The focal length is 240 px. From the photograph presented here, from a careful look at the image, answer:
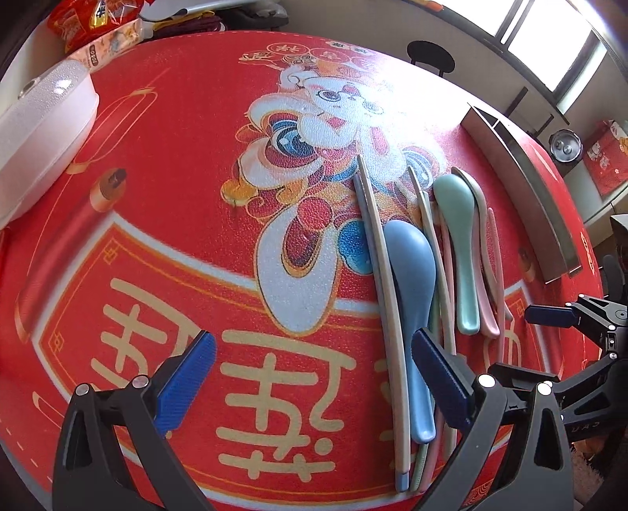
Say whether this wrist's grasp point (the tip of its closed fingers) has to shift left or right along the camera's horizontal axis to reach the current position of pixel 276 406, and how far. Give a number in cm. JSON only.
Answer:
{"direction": "left", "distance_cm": 1.8}

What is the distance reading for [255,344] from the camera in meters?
0.122

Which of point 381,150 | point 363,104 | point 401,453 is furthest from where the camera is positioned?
point 363,104

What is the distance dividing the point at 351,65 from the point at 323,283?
373mm

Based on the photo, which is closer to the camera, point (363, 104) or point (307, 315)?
point (307, 315)

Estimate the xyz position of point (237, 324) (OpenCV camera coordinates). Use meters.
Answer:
(-0.041, 0.034, 0.124)

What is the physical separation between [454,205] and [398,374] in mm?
136

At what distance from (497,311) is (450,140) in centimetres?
22.0

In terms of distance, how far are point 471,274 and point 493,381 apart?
4.43 inches

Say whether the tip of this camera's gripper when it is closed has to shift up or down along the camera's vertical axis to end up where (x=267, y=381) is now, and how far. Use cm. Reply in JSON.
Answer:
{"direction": "down", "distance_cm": 2.8}

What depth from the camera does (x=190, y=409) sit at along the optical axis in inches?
3.93

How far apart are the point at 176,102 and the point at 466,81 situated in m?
1.434

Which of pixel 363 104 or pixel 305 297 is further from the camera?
pixel 363 104

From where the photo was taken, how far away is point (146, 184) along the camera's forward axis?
0.483ft

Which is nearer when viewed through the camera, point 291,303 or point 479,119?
point 291,303

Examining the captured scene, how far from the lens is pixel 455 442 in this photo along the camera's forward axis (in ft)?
0.336

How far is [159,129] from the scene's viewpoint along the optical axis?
6.77 inches

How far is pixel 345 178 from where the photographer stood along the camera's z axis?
0.179m

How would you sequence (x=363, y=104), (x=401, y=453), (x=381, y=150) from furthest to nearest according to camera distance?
(x=363, y=104) → (x=381, y=150) → (x=401, y=453)

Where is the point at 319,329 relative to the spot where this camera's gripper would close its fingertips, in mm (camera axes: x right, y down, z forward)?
(4, 3, 0)

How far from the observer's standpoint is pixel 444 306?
0.457 ft

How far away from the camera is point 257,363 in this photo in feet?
0.386

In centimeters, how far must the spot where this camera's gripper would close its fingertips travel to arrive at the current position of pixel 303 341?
1.0

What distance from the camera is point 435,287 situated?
0.145 meters

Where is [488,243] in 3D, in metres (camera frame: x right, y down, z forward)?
(0.168, -0.017, 0.186)

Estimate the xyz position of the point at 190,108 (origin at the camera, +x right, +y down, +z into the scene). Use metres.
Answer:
(-0.126, -0.158, 0.189)

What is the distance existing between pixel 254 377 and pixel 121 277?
10.4 centimetres
